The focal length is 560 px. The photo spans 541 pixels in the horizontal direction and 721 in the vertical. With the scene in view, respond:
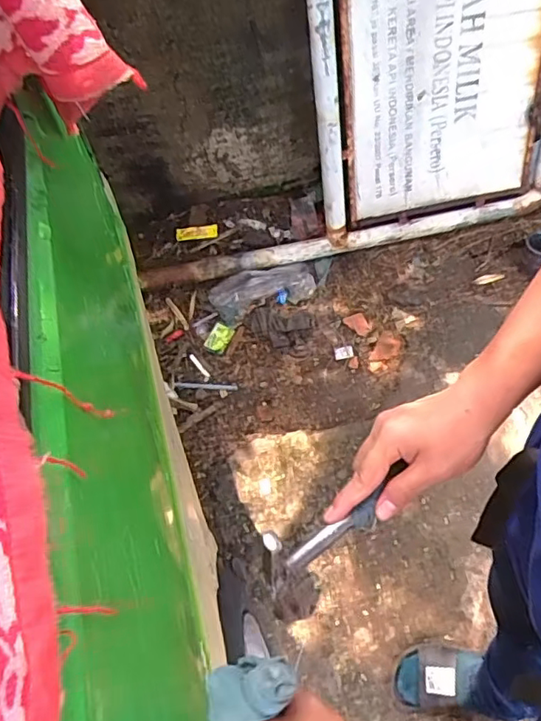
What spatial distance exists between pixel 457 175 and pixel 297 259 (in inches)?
19.54

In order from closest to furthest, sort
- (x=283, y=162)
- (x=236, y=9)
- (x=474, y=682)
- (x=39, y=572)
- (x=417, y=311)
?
(x=39, y=572), (x=474, y=682), (x=236, y=9), (x=417, y=311), (x=283, y=162)

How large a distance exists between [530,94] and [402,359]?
75.5 cm

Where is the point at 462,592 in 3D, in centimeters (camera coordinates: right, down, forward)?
(40.0, 48.2, 117.4)

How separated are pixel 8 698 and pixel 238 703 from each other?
20.7 cm

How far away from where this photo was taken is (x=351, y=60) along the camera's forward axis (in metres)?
1.267

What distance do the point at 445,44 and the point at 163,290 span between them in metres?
0.941

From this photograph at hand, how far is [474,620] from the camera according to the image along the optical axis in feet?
3.765

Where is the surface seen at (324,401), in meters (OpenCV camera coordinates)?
(0.138, 0.101, 1.424)

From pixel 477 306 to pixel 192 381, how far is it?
78.2 cm

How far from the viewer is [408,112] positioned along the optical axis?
4.509 ft

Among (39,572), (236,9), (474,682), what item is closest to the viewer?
(39,572)

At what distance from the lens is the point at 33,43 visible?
459 mm

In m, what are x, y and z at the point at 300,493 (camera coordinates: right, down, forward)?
(0.071, 0.302, 1.299)

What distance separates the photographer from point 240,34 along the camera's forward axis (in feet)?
4.298

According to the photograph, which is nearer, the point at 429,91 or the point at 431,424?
the point at 431,424

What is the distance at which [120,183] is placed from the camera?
61.79 inches

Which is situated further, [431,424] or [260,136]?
[260,136]

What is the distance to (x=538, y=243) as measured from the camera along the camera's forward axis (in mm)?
1448

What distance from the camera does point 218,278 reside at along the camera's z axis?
1558mm

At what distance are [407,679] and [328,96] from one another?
123.9cm

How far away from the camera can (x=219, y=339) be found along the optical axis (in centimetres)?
153.8

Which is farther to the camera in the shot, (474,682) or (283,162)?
(283,162)
